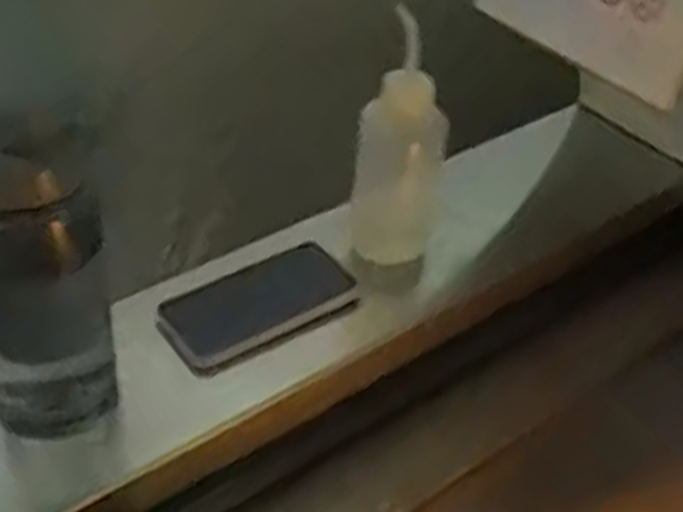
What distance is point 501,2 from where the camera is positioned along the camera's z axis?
855 mm

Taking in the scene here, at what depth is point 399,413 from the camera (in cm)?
83.0

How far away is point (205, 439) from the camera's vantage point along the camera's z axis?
69.2cm

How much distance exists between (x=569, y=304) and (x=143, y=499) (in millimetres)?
476

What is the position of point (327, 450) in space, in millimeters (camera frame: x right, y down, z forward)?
(-12, 159, 786)

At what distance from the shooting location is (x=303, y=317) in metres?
0.792

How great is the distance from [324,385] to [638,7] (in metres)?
0.379

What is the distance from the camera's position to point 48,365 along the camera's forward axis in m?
0.705

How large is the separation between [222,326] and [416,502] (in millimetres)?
211

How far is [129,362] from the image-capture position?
2.366 feet

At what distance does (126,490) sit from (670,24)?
518 millimetres

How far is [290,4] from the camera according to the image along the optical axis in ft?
2.639

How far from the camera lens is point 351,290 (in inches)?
32.06

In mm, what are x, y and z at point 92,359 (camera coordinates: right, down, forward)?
(-183, 76, 705)

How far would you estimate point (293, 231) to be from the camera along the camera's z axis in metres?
0.873

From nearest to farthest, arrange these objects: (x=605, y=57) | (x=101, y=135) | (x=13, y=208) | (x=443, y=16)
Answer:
(x=13, y=208) → (x=101, y=135) → (x=605, y=57) → (x=443, y=16)

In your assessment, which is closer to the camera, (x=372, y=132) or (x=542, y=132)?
(x=372, y=132)

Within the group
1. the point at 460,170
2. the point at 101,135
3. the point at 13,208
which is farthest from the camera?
the point at 460,170

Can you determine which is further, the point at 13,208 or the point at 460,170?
the point at 460,170

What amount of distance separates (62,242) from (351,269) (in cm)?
30.0

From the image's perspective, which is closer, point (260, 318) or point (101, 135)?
point (101, 135)

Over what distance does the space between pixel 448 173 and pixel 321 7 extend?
0.249m

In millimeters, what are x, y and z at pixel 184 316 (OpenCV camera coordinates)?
(-127, 49, 777)
